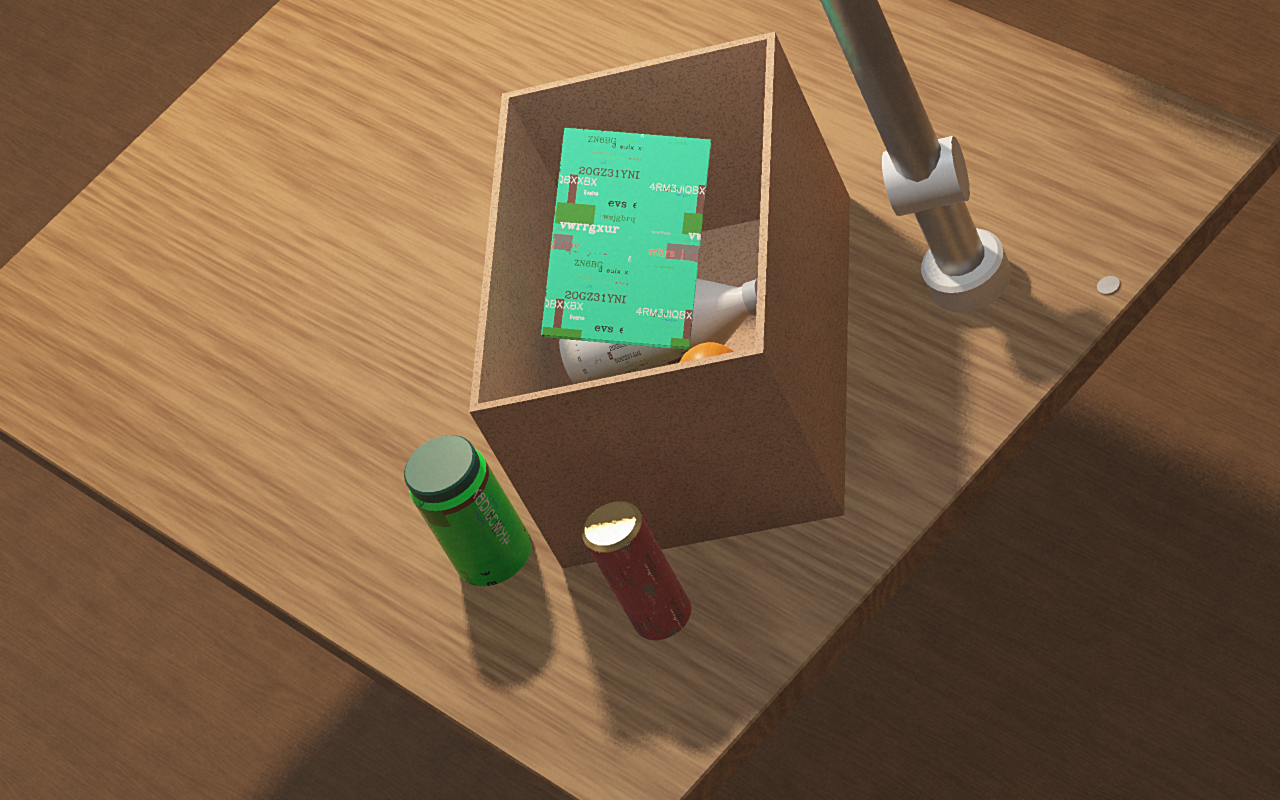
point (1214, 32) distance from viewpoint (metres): 4.60
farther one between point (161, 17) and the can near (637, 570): point (161, 17)
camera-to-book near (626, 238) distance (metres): 3.31
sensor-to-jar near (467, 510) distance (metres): 3.28
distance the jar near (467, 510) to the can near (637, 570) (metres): 0.18
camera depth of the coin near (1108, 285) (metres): 3.33
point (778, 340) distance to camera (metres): 3.17
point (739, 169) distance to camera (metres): 3.48
